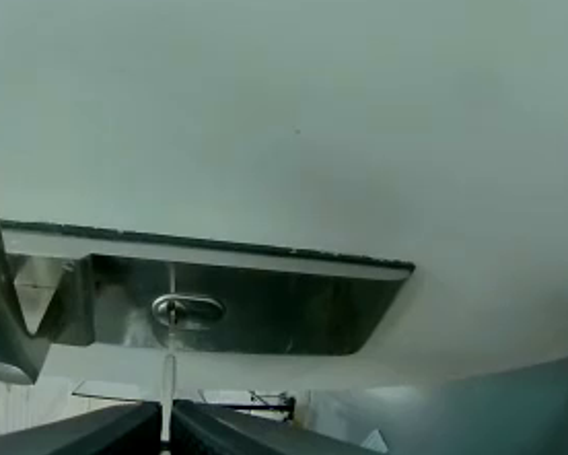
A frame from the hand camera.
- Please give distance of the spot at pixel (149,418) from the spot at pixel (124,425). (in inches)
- About 0.4 in.
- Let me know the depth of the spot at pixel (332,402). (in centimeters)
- About 155.6 cm.
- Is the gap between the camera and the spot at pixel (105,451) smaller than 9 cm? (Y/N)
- Y.
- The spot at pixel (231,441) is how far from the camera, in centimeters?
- About 7.0 cm.
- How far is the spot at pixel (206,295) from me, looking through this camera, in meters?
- About 0.150 m.
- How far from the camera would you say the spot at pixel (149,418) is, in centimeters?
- About 7.7 cm.
